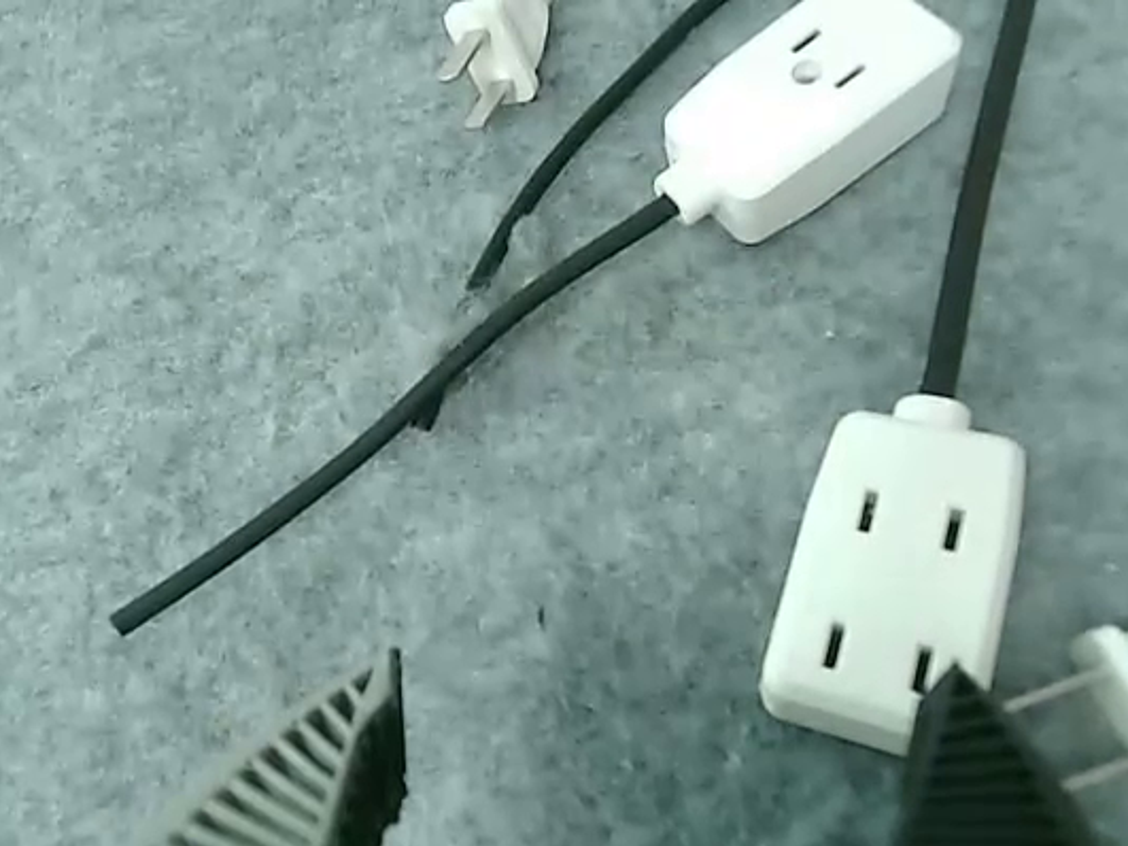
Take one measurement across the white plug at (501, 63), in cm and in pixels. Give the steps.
Real size ≈ 2.0 cm
Edges: (446, 57), (535, 67)
Size in the image = √((535 - 446)² + (67 - 57)²) = 90 px
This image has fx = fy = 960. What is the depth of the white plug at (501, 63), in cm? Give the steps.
Distance = focal length × real size / size in the image = 960 × 2.0 / 90 = 21.3 cm
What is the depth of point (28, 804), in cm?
18.6
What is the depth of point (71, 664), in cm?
19.5
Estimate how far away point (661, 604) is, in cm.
16.8
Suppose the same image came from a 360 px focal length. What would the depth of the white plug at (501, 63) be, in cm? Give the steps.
Distance = focal length × real size / size in the image = 360 × 2.0 / 90 = 8.0 cm
